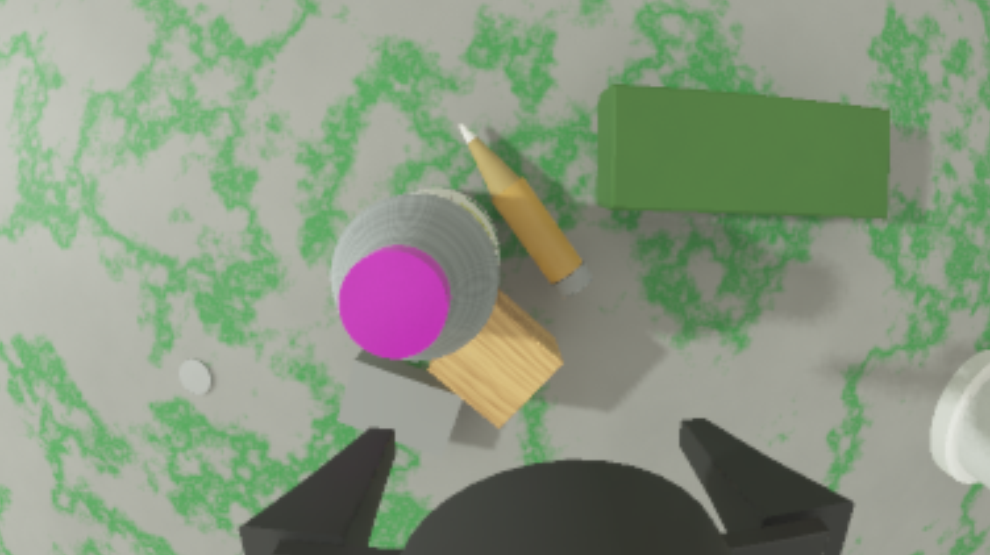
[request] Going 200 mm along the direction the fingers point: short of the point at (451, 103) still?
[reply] No.
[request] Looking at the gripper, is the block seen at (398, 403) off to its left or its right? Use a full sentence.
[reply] The block seen at (398, 403) lies to the gripper's left.
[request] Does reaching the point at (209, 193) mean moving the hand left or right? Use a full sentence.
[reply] With respect to the fingers, the point at (209, 193) is located on the left.
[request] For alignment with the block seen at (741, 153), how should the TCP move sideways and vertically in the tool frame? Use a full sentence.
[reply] To aim the arm at the block seen at (741, 153), jog it 95 mm right and 79 mm up.
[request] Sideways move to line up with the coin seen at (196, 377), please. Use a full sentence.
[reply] To be in line with the coin seen at (196, 377), the fingertips should slide 177 mm left.
